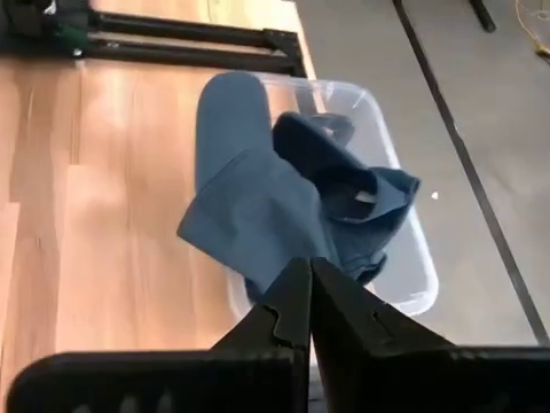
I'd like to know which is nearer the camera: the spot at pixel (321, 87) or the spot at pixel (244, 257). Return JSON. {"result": "spot at pixel (244, 257)"}
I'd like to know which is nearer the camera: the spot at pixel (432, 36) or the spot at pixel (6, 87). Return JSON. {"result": "spot at pixel (6, 87)"}
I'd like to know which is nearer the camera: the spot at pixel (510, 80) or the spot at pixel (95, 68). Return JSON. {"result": "spot at pixel (95, 68)"}
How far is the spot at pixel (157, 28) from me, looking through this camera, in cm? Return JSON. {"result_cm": 55.2}
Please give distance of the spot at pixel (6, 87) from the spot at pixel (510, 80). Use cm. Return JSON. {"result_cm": 274.9}
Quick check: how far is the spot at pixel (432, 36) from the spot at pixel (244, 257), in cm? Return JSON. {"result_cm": 258.1}
